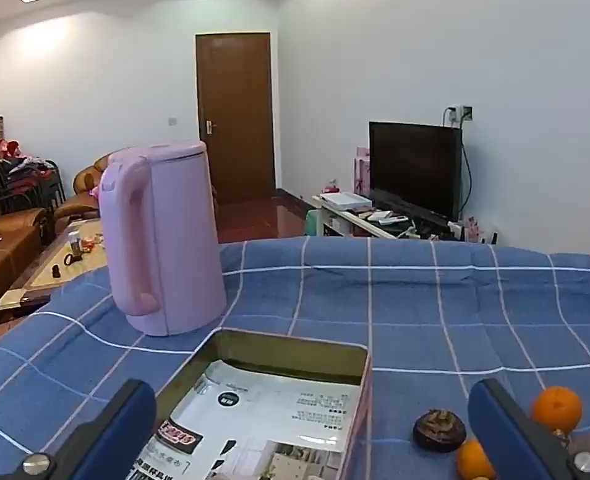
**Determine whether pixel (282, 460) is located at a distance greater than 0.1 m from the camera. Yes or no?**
yes

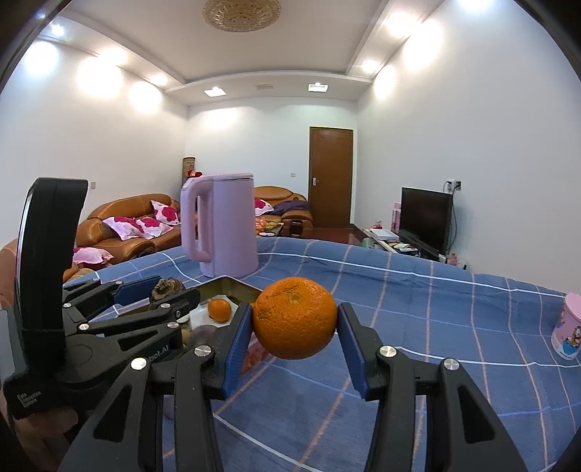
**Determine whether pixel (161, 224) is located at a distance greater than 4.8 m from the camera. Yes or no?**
no

